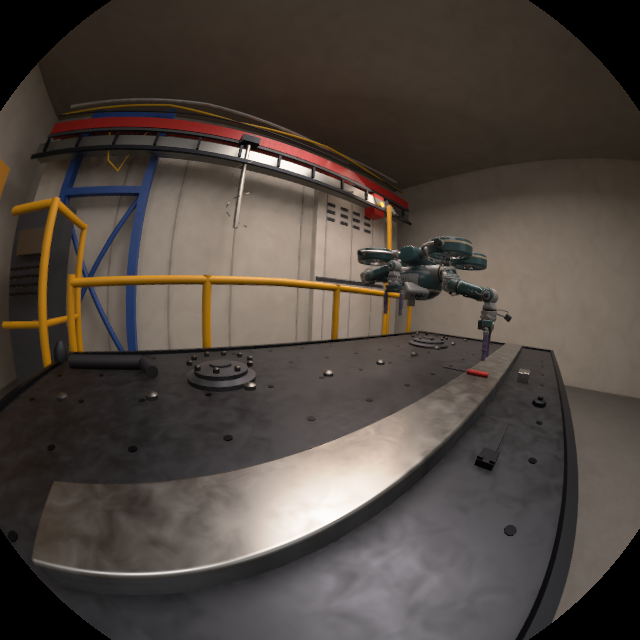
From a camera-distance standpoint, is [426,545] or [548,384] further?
[548,384]

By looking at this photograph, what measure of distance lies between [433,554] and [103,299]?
3167 mm

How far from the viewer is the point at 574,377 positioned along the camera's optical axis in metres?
2.15

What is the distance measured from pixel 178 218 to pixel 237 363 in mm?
2407

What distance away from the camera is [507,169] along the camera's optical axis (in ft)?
9.48

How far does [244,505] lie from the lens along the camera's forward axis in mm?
213

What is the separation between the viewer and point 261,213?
2.88m

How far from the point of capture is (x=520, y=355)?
4.209ft

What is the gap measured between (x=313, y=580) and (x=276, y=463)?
0.640 feet

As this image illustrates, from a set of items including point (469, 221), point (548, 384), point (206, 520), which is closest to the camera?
point (206, 520)

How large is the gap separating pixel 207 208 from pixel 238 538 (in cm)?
312.1

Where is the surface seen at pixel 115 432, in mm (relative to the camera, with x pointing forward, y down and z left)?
(345, 267, 485)

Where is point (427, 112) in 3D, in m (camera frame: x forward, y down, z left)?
(2.286, -3.271, -1.694)

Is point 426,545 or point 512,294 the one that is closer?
point 426,545

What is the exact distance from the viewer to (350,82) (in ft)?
6.39

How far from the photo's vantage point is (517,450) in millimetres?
336

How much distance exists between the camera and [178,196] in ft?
7.20

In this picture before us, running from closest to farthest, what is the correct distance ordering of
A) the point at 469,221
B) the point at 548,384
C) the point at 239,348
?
1. the point at 548,384
2. the point at 239,348
3. the point at 469,221

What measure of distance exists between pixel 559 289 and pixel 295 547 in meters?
4.90

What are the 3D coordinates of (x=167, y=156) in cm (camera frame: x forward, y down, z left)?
(179.4, -192.0, 179.1)

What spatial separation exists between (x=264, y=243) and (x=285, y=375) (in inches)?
97.45

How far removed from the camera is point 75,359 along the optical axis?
0.58 metres

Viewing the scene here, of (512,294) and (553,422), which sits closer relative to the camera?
(553,422)
